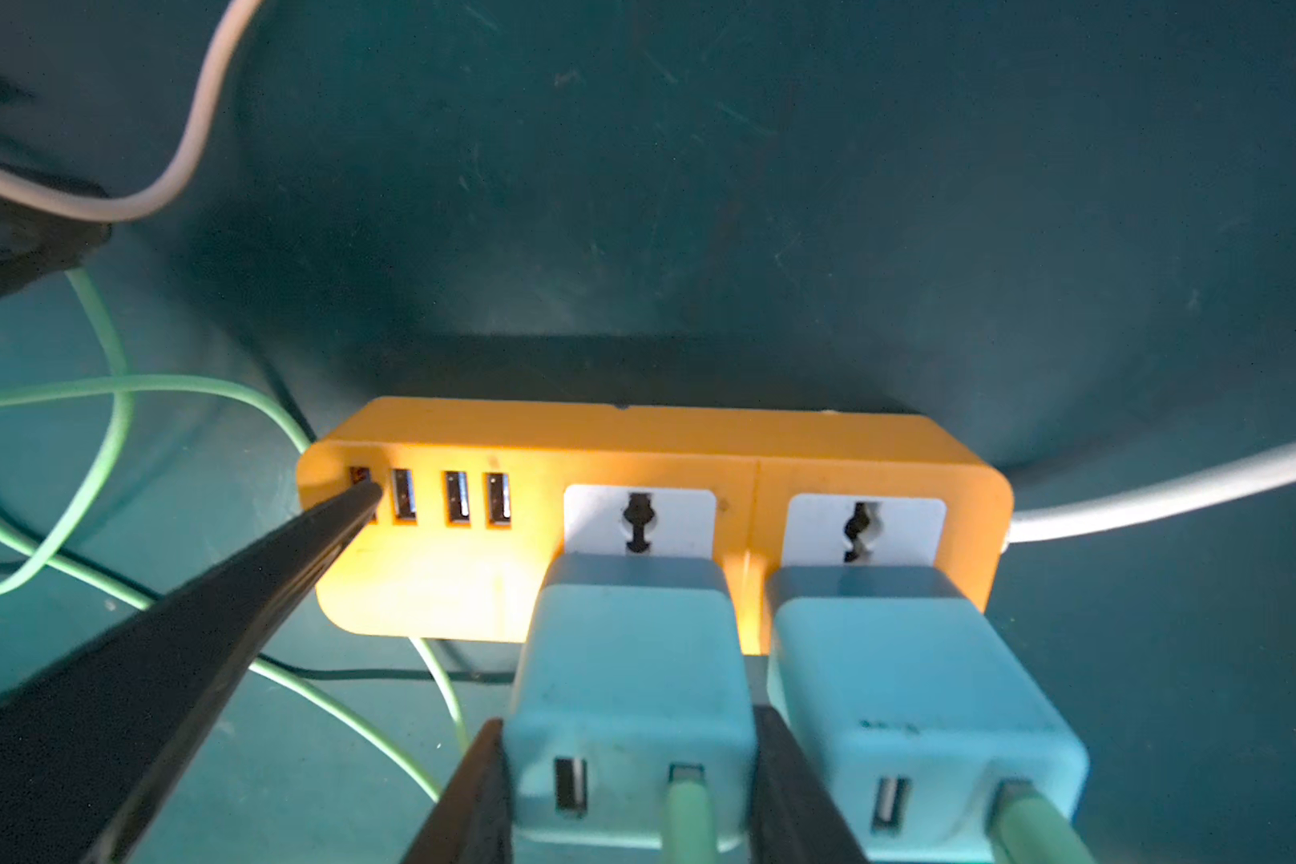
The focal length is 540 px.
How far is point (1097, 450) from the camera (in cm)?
14.8
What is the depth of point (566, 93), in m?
0.124
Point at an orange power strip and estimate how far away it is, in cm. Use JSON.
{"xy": [438, 571], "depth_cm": 12.9}
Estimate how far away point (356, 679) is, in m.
0.181
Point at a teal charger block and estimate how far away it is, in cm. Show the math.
Location: (631, 695)
Opposite edges: (512, 697), (752, 706)
Size in the image = √((752 − 512)² + (706 − 697)²) = 240 px
Real size ≈ 3.9 cm
Distance = focal length × real size ÷ size in the image = 540 × 3.9 ÷ 240 = 8.8 cm
